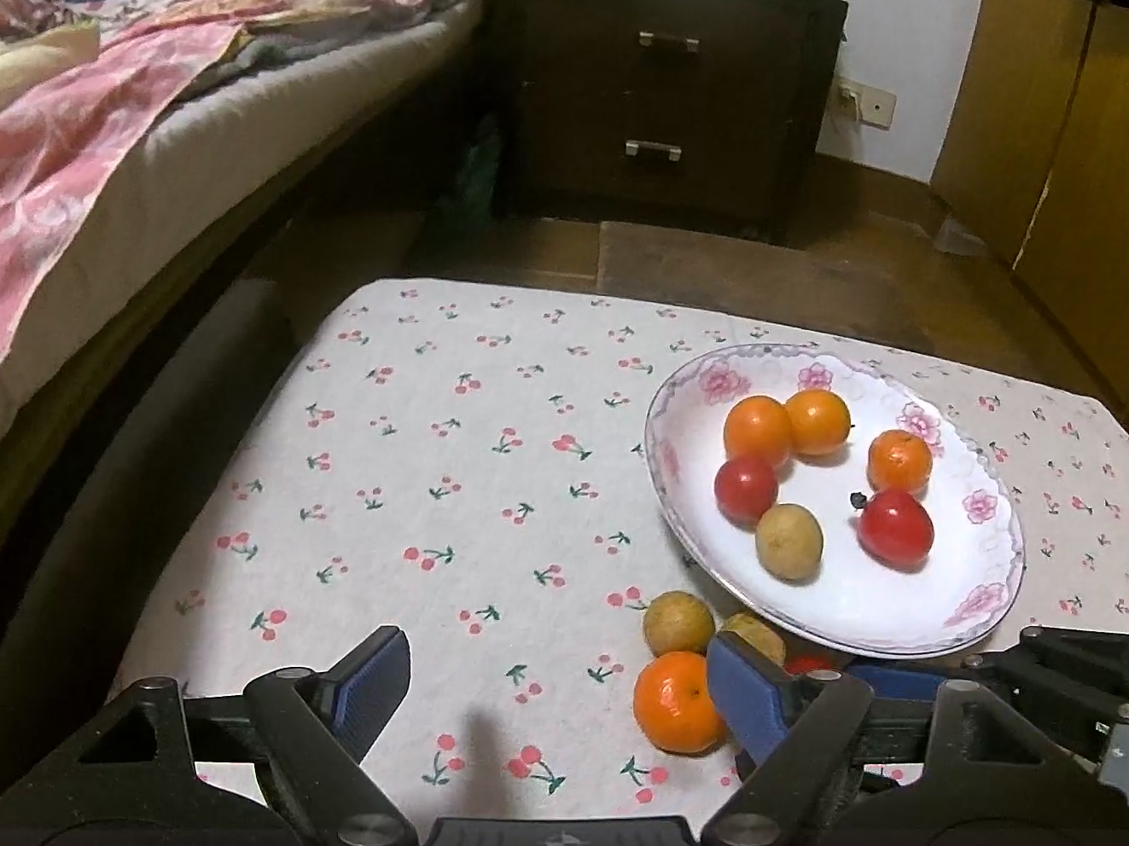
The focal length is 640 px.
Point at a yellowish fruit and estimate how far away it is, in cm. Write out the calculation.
Position in the image: (680, 623)
Edges: (643, 625), (713, 620)
Span in the image = √((713 - 643)² + (625 - 620)²) = 70 px
Physical span ≈ 2.5 cm
Distance = focal length · physical span / span in the image = 640 · 2.5 / 70 = 22.9 cm
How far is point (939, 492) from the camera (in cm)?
28.2
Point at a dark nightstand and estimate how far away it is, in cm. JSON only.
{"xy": [660, 92], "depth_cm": 86.4}
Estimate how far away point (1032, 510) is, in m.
0.295
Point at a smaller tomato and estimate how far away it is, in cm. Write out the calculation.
Position in the image: (746, 481)
Edges: (723, 512), (767, 463)
Span in the image = √((767 - 723)² + (512 - 463)²) = 66 px
Physical span ≈ 2.7 cm
Distance = focal length · physical span / span in the image = 640 · 2.7 / 66 = 26.2 cm
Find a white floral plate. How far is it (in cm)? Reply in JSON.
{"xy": [864, 608], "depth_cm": 24.0}
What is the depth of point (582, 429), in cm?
30.7
